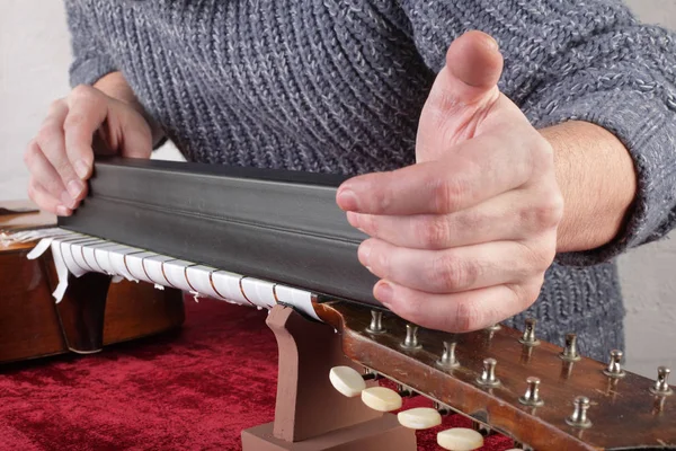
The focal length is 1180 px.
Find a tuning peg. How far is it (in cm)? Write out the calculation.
Position in the image: (419, 418)
Endpoints: (397, 418), (441, 417)
Span in pixels = sqrt((441 - 397)^2 + (418 - 417)^2) = 44 px
Actual span ≈ 2.2 cm
Distance = focal length * actual span / span in pixels = 1180 * 2.2 / 44 = 59.0 cm
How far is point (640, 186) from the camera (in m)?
0.747
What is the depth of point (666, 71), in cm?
78.6
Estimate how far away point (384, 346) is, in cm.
62.8
